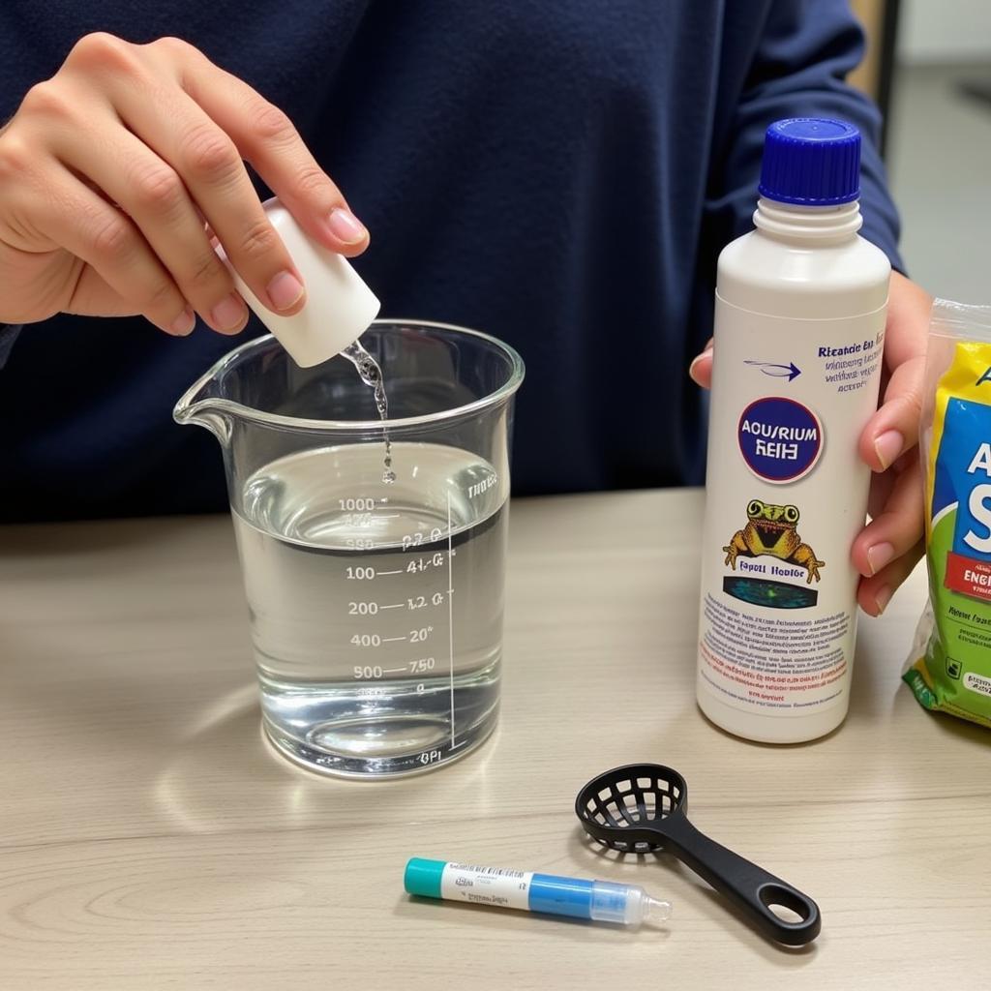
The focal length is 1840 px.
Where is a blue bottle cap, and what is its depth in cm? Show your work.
Pixel: (811, 162)
Opposite edges: (762, 165), (859, 160)
Size in pixels = √((859 - 762)² + (165 - 160)²) = 97 px
True size ≈ 3.0 cm
Distance from the camera = focal length × true size / size in pixels = 1840 × 3.0 / 97 = 56.9 cm
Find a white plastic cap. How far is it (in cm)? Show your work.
Pixel: (324, 297)
Opposite edges: (266, 202), (340, 351)
Size in pixels = √((340 - 266)² + (351 - 202)²) = 166 px
True size ≈ 5.4 cm
Distance from the camera = focal length × true size / size in pixels = 1840 × 5.4 / 166 = 59.9 cm
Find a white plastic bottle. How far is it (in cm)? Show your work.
Pixel: (792, 441)
Opposite edges: (767, 738), (817, 119)
Size in pixels = √((817 - 767)² + (738 - 119)²) = 621 px
True size ≈ 20.4 cm
Distance from the camera = focal length × true size / size in pixels = 1840 × 20.4 / 621 = 60.4 cm
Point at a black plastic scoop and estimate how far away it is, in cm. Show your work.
Pixel: (668, 827)
Opposite edges: (592, 780), (817, 935)
Size in pixels = √((817 - 592)² + (935 - 780)²) = 273 px
True size ≈ 8.8 cm
Distance from the camera = focal length × true size / size in pixels = 1840 × 8.8 / 273 = 59.3 cm
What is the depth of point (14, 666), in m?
0.706
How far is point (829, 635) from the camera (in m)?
0.628
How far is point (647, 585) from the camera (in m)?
0.748
